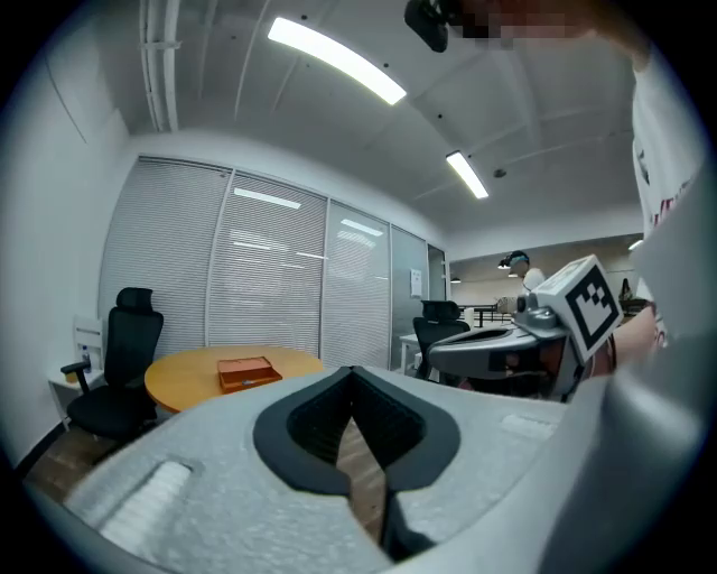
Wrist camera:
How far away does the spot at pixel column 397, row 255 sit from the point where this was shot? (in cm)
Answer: 266
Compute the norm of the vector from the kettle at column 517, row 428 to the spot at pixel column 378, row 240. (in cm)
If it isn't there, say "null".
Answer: null
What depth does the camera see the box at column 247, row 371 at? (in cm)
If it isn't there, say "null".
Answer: 64
